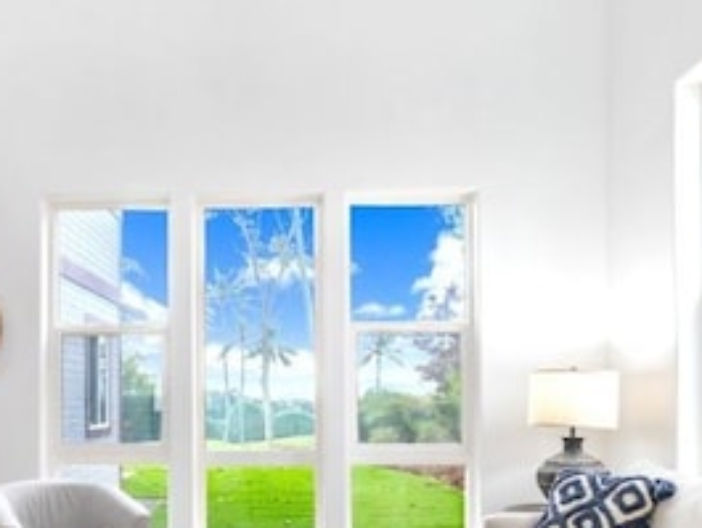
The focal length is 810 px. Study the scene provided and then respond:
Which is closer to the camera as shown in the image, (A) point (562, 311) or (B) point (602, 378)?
(B) point (602, 378)

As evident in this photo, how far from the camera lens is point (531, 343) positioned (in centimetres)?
458

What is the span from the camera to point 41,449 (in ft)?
13.8

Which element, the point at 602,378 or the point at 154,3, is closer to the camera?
the point at 602,378

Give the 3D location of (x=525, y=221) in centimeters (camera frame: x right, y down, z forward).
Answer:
(90, -19, 468)

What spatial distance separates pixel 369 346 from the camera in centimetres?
465

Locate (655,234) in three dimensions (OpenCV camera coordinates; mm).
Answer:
(1377, -97, 4126)

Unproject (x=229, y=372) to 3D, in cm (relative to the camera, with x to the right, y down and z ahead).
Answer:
(-71, 63, 456)

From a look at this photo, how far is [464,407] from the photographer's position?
4646mm

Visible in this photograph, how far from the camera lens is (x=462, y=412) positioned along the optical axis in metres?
4.64

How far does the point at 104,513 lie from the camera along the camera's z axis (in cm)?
373

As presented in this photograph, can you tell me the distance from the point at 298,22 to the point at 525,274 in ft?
6.12

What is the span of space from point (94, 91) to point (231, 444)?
2132 millimetres

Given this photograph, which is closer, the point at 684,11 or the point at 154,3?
the point at 684,11

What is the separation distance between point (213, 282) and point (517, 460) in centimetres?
196

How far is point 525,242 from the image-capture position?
15.3ft

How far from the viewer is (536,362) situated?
4.56 metres

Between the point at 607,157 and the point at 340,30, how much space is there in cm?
160

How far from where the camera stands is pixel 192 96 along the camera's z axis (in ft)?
15.2

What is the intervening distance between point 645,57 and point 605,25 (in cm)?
58

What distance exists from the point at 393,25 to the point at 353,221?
3.51 feet
